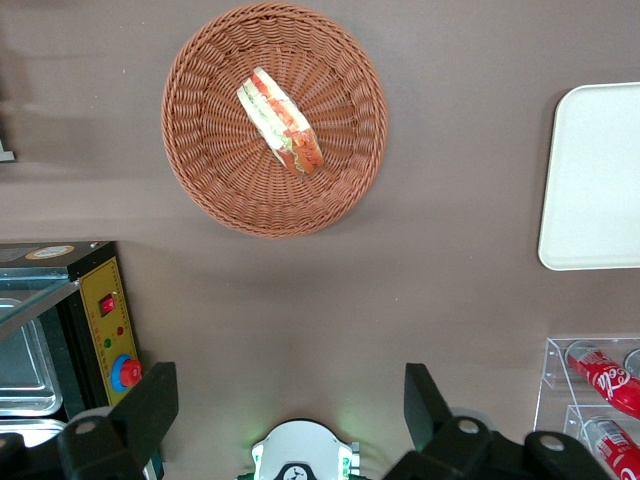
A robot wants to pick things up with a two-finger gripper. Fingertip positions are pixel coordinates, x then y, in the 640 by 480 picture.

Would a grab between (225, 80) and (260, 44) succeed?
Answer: No

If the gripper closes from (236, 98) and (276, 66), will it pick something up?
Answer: No

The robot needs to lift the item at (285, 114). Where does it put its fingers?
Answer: [[259, 142], [305, 106]]

